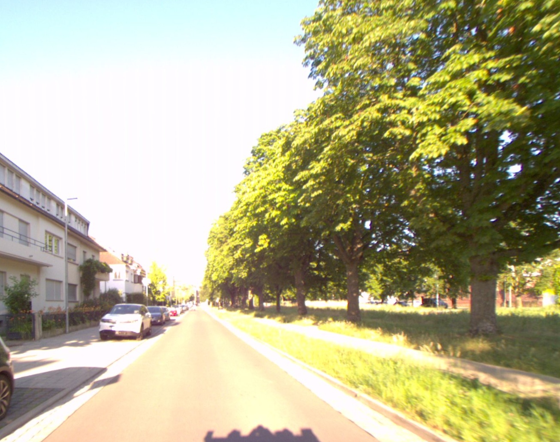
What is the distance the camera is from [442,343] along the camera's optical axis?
1301 centimetres

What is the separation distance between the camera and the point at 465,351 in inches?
438

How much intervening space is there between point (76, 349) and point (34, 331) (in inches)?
127

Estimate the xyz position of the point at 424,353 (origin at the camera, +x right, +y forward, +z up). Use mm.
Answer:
(3907, 11485, -3740)

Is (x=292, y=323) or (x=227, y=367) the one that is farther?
(x=292, y=323)

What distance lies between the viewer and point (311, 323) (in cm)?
2477

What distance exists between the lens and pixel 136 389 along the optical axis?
679 cm

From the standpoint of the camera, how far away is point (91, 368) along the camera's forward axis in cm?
892

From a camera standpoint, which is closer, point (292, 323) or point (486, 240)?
point (486, 240)

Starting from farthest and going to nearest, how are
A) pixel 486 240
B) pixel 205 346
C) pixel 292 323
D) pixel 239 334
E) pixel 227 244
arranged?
pixel 227 244 > pixel 292 323 > pixel 239 334 > pixel 205 346 > pixel 486 240

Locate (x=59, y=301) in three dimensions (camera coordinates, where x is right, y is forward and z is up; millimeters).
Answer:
(-15032, 23801, -5161)

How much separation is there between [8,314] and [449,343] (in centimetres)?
1911

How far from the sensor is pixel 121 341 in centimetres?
1592

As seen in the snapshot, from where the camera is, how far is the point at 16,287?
712 inches

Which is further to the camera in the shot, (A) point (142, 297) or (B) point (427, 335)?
(A) point (142, 297)

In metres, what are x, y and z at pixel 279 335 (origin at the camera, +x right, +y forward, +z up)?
(-0.07, 15.95, -4.71)

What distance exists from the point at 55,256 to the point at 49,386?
19.8 meters

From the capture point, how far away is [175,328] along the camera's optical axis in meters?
24.5

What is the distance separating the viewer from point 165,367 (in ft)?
30.9

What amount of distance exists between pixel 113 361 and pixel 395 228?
507 inches

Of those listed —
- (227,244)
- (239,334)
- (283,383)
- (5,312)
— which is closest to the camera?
(283,383)

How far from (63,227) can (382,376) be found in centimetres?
2453

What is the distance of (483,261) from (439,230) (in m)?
1.35
